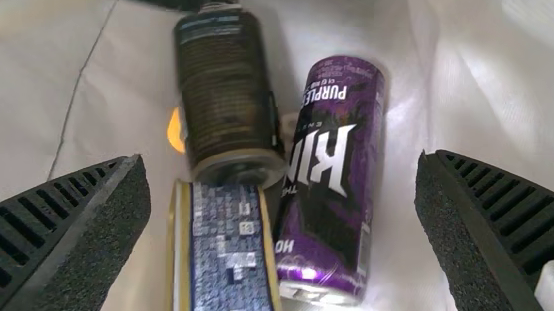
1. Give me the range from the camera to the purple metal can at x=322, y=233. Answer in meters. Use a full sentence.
The distance between the lens and the purple metal can at x=322, y=233 is 0.20 meters.
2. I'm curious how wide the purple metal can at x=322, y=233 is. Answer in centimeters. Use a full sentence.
The physical width of the purple metal can at x=322, y=233 comes out to 5 centimeters.
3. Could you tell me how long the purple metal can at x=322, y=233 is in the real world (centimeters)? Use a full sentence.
At full length, the purple metal can at x=322, y=233 measures close to 15 centimeters.
